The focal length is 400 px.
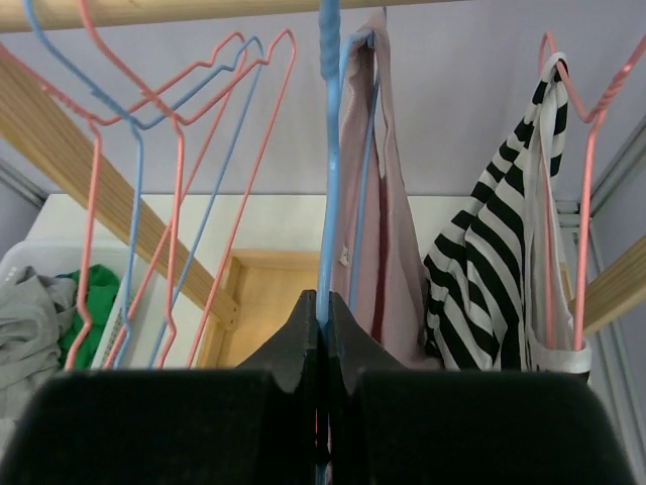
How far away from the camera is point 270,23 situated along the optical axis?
50.4 cm

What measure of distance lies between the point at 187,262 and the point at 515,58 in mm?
503

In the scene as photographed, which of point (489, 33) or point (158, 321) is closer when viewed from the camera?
point (489, 33)

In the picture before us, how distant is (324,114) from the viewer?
632mm

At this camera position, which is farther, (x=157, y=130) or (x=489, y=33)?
(x=157, y=130)

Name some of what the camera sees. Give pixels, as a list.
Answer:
- pink hanger [586,192]

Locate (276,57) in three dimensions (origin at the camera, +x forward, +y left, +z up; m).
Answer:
(0.546, 0.071, 0.263)

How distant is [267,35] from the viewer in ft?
1.704

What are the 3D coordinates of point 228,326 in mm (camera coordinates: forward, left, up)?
(674, 168, -136)

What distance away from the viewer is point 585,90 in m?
0.542

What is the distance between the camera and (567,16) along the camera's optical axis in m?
0.457

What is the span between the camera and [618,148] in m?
0.629

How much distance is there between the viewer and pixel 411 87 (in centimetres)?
56.7

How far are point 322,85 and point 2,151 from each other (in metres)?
0.692

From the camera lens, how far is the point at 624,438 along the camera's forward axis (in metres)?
0.555

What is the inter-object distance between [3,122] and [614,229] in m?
0.823

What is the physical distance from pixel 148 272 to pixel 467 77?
19.22 inches

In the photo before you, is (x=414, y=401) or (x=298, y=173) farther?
(x=298, y=173)
